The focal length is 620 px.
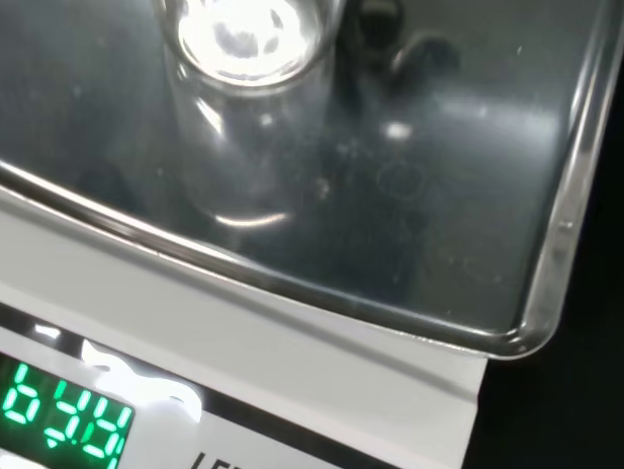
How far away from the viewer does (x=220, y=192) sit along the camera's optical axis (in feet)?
0.52

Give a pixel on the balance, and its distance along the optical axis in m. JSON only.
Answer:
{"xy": [416, 249], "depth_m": 0.156}

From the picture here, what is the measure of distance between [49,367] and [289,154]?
0.277 ft

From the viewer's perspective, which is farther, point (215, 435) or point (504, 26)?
point (504, 26)

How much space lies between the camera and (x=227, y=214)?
15.6cm

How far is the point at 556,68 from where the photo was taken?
0.18 meters

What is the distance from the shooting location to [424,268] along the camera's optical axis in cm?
15.4

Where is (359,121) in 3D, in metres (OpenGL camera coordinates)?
(0.013, 0.031, -0.167)

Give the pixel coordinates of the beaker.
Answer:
(245, 82)

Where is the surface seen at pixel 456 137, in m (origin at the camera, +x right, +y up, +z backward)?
(0.039, 0.026, -0.168)

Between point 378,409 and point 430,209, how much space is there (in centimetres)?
5.3

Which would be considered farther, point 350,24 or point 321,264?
point 350,24

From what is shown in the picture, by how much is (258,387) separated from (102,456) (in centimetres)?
4.5

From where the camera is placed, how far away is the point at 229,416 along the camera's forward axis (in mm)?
159

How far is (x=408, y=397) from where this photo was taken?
160 mm

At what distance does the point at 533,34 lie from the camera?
180 millimetres

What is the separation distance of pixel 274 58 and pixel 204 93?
22 millimetres

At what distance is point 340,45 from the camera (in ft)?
0.57
